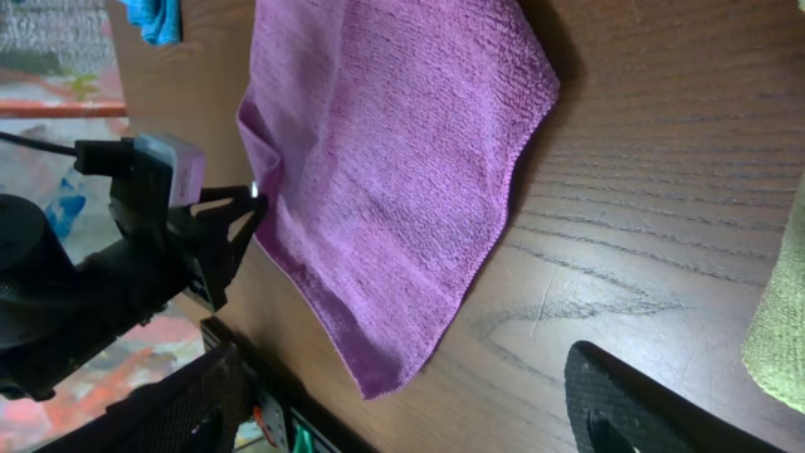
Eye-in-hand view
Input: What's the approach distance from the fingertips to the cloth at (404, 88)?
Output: 7.2 in
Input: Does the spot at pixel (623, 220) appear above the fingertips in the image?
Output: yes
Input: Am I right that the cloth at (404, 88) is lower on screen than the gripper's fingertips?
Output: no
